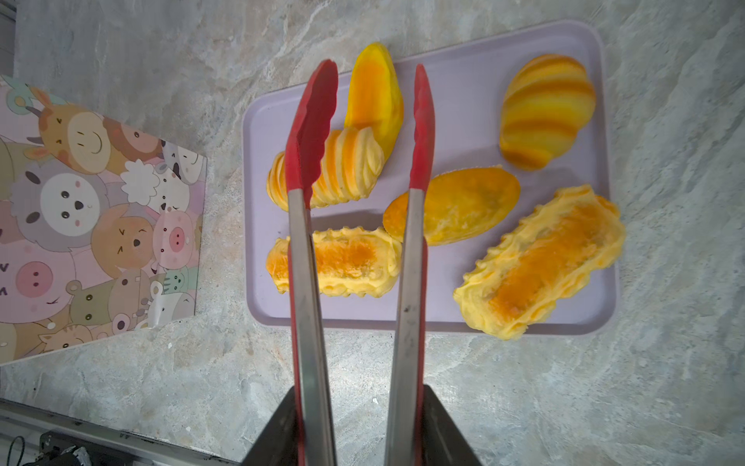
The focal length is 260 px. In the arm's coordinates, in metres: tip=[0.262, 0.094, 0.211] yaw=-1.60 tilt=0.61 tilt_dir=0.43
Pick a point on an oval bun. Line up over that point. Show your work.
Oval bun: at (464, 206)
Spot straight below the gripper: (355, 401)
Error right in the picture ≈ 0.052 m
Error up in the picture ≈ 0.095 m
Picture right, in the arm's axes = (cos(yaw), sin(yaw)) = (cos(-1.60), sin(-1.60)) = (-0.029, -1.000)
Picture up, in the arm's axes = (-sin(yaw), cos(yaw)) = (1.000, -0.029)
Move = error right · picture right + error up · picture up = 0.052 · (-0.029, -1.000) + 0.095 · (1.000, -0.029) = (0.093, -0.055) m
Goal = tip + move = (0.262, 0.094) + (0.093, -0.055) = (0.355, 0.039) m
Length of the move = √(0.093² + (-0.055)²) = 0.108 m
Already lined up (within 0.02 m)? 0.108 ≥ 0.02, so no
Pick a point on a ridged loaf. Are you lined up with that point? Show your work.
Ridged loaf: at (350, 169)
Spot straight below the gripper: (355, 401)
Error right in the picture ≈ -0.042 m
Error up in the picture ≈ 0.127 m
Picture right, in the arm's axes = (cos(yaw), sin(yaw)) = (cos(-1.60), sin(-1.60)) = (-0.029, -1.000)
Picture up, in the arm's axes = (-sin(yaw), cos(yaw)) = (1.000, -0.029)
Move = error right · picture right + error up · picture up = -0.042 · (-0.029, -1.000) + 0.127 · (1.000, -0.029) = (0.128, 0.038) m
Goal = tip + move = (0.262, 0.094) + (0.128, 0.038) = (0.390, 0.132) m
Length of the move = √(0.128² + 0.038²) = 0.134 m
Lined up (within 0.02 m)? 0.134 ≥ 0.02, so no
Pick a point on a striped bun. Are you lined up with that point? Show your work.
Striped bun: at (544, 113)
Spot straight below the gripper: (355, 401)
Error right in the picture ≈ 0.116 m
Error up in the picture ≈ 0.163 m
Picture right, in the arm's axes = (cos(yaw), sin(yaw)) = (cos(-1.60), sin(-1.60)) = (-0.029, -1.000)
Picture up, in the arm's axes = (-sin(yaw), cos(yaw)) = (1.000, -0.029)
Move = error right · picture right + error up · picture up = 0.116 · (-0.029, -1.000) + 0.163 · (1.000, -0.029) = (0.160, -0.121) m
Goal = tip + move = (0.262, 0.094) + (0.160, -0.121) = (0.422, -0.027) m
Length of the move = √(0.160² + (-0.121)²) = 0.201 m
Lined up (within 0.02 m)? 0.201 ≥ 0.02, so no
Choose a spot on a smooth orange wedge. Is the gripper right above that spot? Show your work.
Smooth orange wedge: at (375, 96)
Spot straight below the gripper: (355, 401)
Error right in the picture ≈ -0.025 m, ignoring height (the point only appears right of the landing spot because of the viewpoint)
Error up in the picture ≈ 0.202 m
Picture right, in the arm's axes = (cos(yaw), sin(yaw)) = (cos(-1.60), sin(-1.60)) = (-0.029, -1.000)
Picture up, in the arm's axes = (-sin(yaw), cos(yaw)) = (1.000, -0.029)
Move = error right · picture right + error up · picture up = -0.025 · (-0.029, -1.000) + 0.202 · (1.000, -0.029) = (0.203, 0.019) m
Goal = tip + move = (0.262, 0.094) + (0.203, 0.019) = (0.465, 0.113) m
Length of the move = √(0.203² + 0.019²) = 0.204 m
Lined up (within 0.02 m)? 0.204 ≥ 0.02, so no
